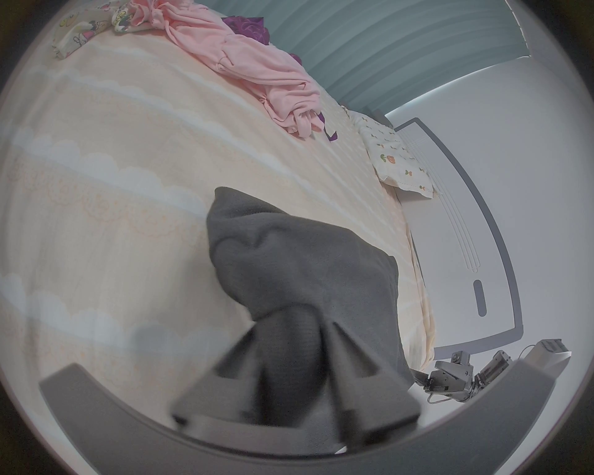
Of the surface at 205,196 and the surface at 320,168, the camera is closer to the surface at 205,196.
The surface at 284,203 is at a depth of fifteen centimetres.
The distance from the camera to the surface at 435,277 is fifty-eight centimetres.
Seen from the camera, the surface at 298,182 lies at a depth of eighteen centimetres.
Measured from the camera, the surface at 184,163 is nine centimetres away.
